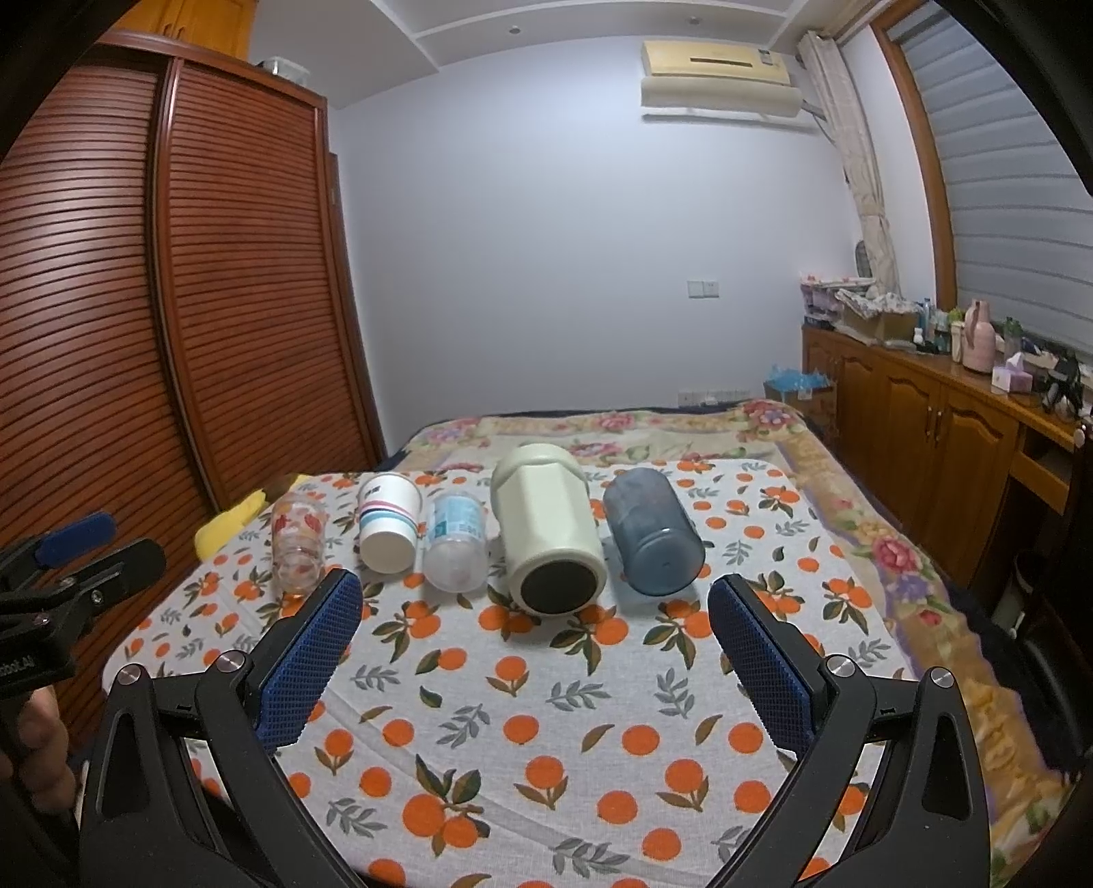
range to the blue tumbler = 29.0 cm.
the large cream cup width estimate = 7.0 cm.
